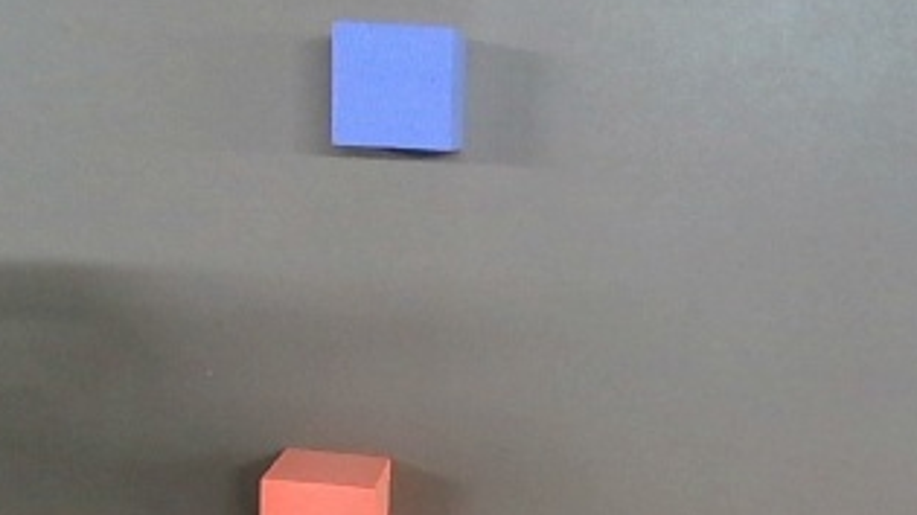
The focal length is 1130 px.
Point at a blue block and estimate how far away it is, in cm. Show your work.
Pixel: (400, 77)
Edges: (333, 87), (464, 87)
Apparent size = 464 - 333 = 131 px
Actual size ≈ 6.6 cm
Depth = focal length · actual size / apparent size = 1130 · 6.6 / 131 = 56.9 cm
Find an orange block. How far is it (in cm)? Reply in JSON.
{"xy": [324, 498], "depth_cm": 61.2}
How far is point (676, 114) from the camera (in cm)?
61.9
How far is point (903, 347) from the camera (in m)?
0.649
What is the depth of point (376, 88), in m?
0.563
